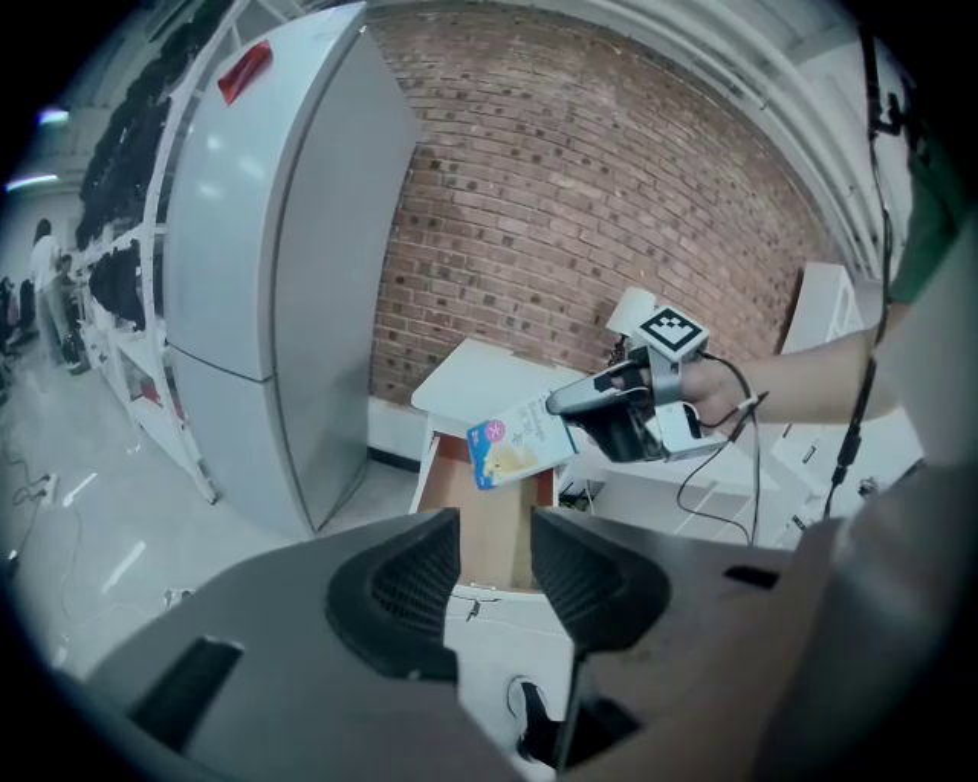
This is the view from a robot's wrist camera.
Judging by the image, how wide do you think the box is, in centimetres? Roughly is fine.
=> roughly 8 centimeters
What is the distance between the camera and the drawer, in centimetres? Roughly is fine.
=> roughly 49 centimeters
